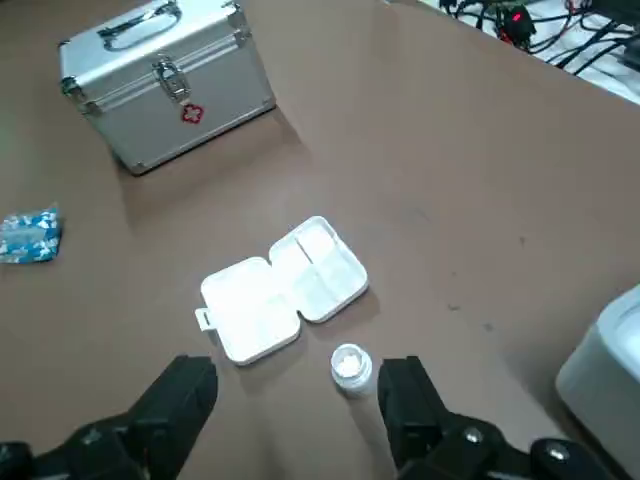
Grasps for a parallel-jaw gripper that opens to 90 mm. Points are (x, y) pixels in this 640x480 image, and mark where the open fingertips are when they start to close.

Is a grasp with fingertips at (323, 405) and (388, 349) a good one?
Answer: Yes

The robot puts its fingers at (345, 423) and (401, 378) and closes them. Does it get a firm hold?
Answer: No

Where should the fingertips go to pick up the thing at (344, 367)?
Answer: [[326, 390], [383, 360]]

